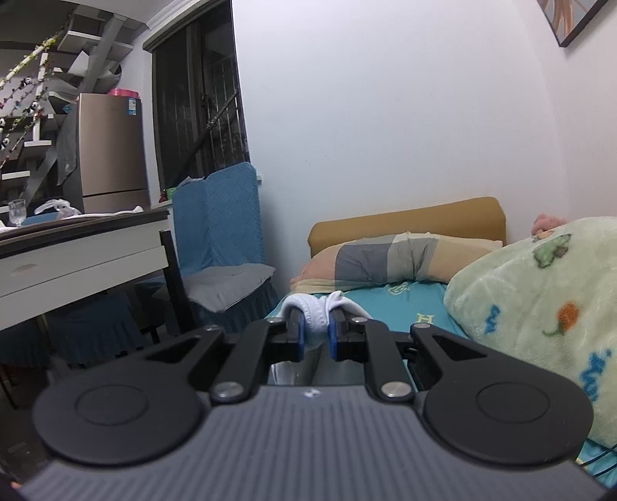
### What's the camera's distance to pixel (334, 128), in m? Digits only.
1.258

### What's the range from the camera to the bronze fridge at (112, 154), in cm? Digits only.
153.7

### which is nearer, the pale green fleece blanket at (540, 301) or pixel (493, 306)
pale green fleece blanket at (540, 301)

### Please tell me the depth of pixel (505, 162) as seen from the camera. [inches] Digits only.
38.9

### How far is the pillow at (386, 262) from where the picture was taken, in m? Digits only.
0.832

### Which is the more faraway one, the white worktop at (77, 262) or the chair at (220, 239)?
chair

